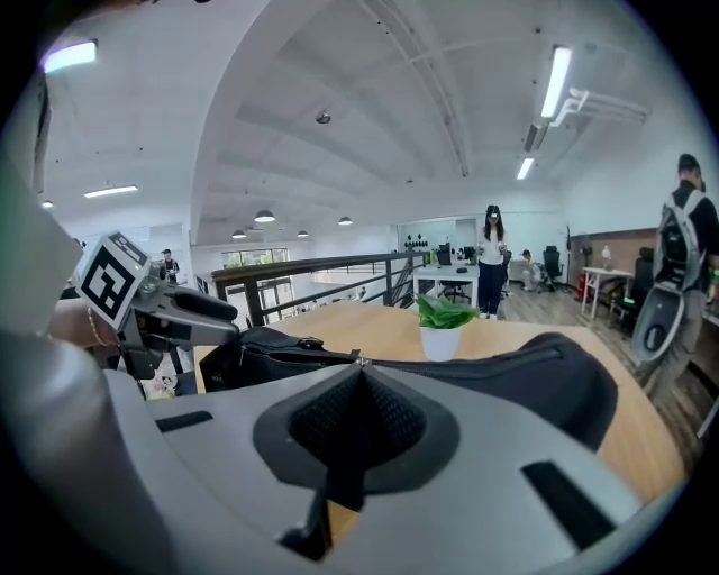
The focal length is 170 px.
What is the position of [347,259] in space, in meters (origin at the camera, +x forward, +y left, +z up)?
(1.282, 0.100, 0.180)

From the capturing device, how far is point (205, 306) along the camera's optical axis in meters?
0.20

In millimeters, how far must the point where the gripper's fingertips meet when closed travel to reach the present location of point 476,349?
450

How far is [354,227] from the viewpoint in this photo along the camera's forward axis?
6267 millimetres

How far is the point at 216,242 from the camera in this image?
5.16m

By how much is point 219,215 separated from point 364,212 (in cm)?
518.7

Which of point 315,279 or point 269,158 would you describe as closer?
point 269,158

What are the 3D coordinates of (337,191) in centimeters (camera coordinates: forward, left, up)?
(557.5, 82.5, 327.3)

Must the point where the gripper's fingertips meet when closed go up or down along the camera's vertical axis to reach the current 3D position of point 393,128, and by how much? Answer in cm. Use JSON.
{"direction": "up", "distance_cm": 328.2}

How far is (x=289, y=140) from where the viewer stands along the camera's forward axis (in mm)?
2867

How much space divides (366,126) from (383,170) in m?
1.94

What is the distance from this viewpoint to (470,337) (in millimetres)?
460

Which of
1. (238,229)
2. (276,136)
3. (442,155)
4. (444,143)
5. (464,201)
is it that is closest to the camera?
(276,136)

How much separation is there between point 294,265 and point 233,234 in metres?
6.61

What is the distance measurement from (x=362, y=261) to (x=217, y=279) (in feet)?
3.49

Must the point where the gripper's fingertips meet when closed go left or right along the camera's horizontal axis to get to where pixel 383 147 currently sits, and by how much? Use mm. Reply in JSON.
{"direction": "right", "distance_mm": 561}

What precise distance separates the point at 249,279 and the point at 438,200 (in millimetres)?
6099

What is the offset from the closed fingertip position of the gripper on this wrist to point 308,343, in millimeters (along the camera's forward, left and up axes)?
(146, 75, -41)

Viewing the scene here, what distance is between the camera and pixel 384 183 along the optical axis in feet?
17.57

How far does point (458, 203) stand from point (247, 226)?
771.1 centimetres

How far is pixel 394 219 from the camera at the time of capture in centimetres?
578.2

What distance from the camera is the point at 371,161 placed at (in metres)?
4.05

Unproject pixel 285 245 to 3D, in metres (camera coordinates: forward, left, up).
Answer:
(6.784, 3.182, 1.622)

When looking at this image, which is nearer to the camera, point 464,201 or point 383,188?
point 464,201

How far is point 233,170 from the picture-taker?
3.14m

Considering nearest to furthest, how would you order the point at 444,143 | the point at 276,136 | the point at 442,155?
the point at 276,136 < the point at 444,143 < the point at 442,155
